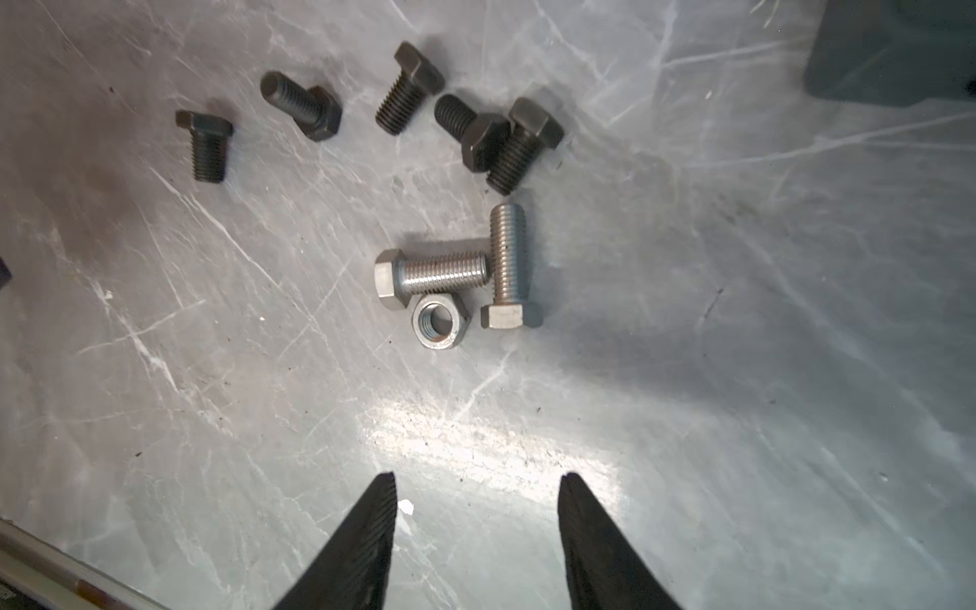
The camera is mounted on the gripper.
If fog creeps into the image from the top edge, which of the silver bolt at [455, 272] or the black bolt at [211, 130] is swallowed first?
the black bolt
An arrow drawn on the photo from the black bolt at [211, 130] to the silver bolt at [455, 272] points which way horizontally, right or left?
right
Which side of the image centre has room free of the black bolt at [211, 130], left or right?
right
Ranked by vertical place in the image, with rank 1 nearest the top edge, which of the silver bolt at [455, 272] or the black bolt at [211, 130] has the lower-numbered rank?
the black bolt
